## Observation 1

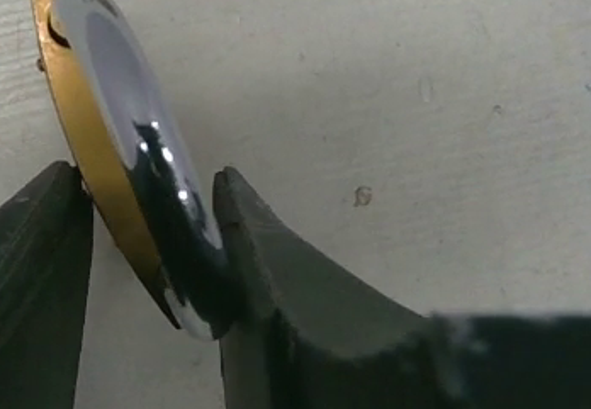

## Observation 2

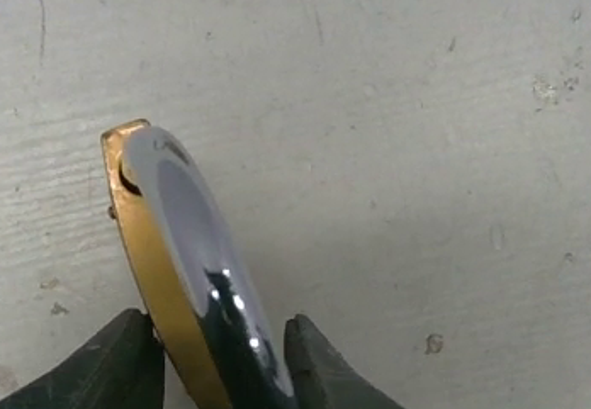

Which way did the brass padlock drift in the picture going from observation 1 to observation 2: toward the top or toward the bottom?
toward the bottom
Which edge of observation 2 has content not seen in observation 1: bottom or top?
top
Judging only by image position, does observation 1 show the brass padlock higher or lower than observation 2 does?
higher
